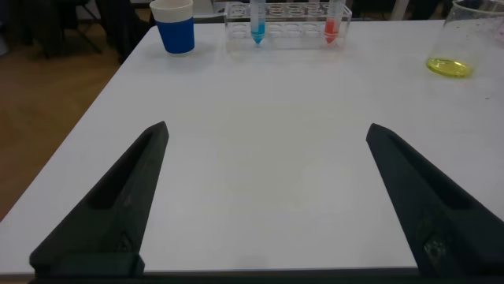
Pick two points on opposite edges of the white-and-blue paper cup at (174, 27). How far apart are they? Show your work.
True size: about 6.2 cm
Endpoints: (158, 27), (193, 27)
Apparent size = 193 - 158 = 35 px
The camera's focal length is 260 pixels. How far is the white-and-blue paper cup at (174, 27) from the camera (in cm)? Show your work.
Depth = focal length * true size / apparent size = 260 * 6.2 / 35 = 46.1 cm
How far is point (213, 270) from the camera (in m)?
0.212
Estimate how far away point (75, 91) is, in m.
1.761
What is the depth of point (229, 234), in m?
0.235
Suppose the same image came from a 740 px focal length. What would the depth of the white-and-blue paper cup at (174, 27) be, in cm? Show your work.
Depth = focal length * true size / apparent size = 740 * 6.2 / 35 = 131.1 cm
